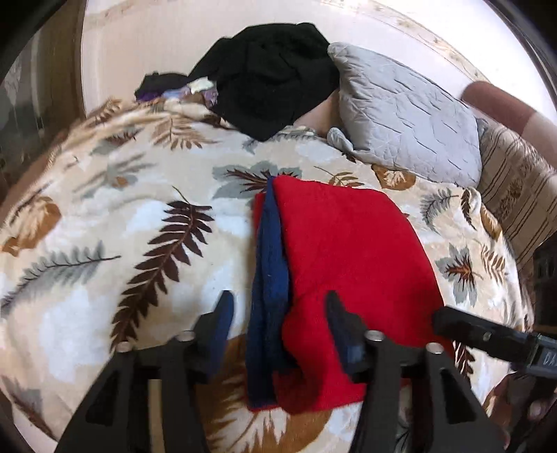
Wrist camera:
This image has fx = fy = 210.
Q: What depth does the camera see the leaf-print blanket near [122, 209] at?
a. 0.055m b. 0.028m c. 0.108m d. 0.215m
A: d
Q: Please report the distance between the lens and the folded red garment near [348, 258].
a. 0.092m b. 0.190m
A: b
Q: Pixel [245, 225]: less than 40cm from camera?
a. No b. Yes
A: b
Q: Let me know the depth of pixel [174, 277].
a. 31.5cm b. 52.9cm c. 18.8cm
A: c
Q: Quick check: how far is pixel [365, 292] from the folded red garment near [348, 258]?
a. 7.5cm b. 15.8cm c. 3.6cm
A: c
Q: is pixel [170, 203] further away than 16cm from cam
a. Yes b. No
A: a
